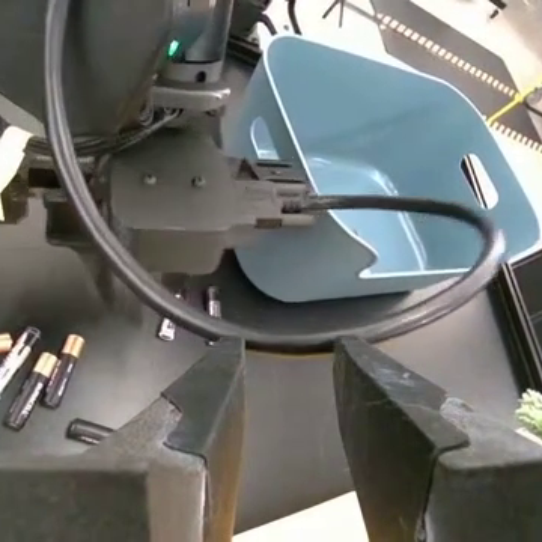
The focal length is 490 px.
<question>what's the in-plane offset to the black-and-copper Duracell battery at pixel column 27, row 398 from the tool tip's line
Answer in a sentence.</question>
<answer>12.6 centimeters to the left and 10.0 centimeters down should do it.</answer>
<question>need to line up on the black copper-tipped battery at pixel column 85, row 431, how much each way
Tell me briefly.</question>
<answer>Slide 9.7 centimeters to the left and 12.3 centimeters down.</answer>
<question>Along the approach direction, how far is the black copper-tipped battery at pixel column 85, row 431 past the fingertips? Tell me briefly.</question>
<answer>Close to 12.9 centimeters.</answer>
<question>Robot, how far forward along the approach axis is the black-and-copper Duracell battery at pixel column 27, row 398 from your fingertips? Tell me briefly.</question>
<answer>Roughly 12.8 centimeters ahead of the tips.</answer>
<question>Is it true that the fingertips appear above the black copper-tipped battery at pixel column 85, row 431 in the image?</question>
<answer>Yes.</answer>
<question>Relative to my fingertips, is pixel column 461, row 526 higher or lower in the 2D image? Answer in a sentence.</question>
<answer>In the 2D image, pixel column 461, row 526 appears lower than the fingertips.</answer>
